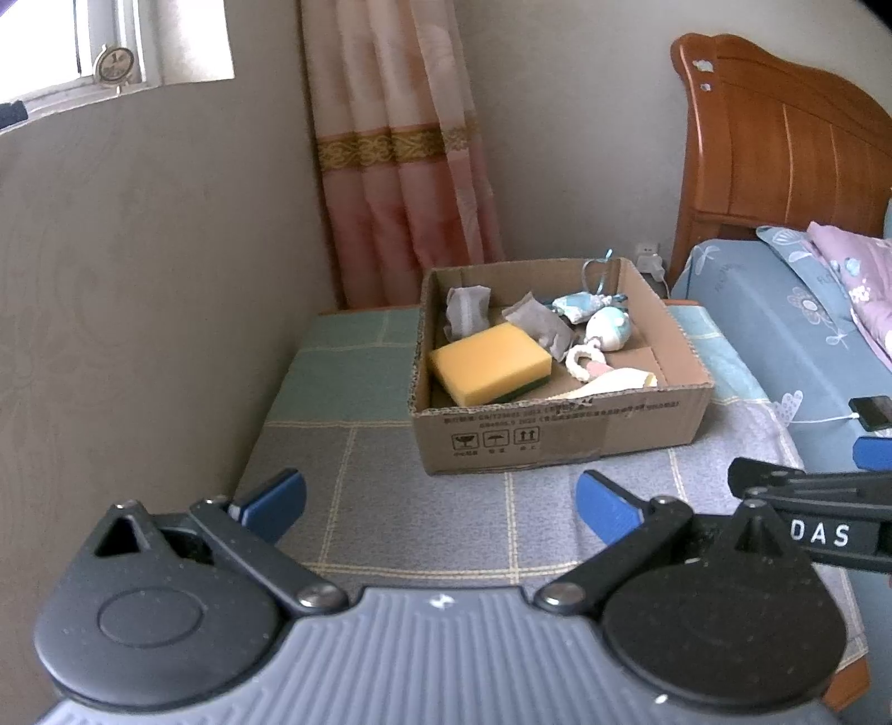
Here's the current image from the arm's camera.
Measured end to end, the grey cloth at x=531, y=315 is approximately 7 cm.
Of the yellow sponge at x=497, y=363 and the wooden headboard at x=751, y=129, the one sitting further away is the wooden headboard.
